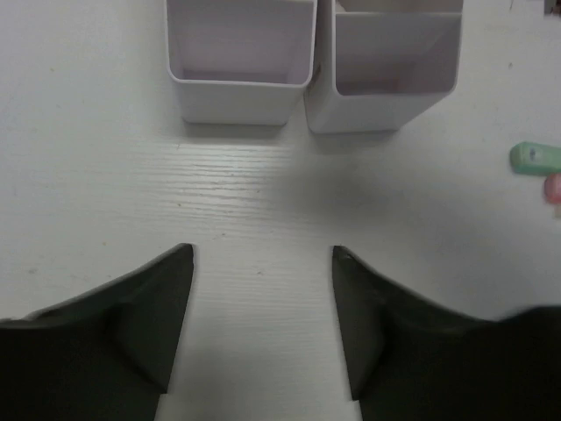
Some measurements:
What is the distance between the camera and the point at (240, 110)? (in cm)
26.2 cm
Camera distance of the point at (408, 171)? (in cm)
31.1 cm
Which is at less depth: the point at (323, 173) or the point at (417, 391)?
The point at (417, 391)
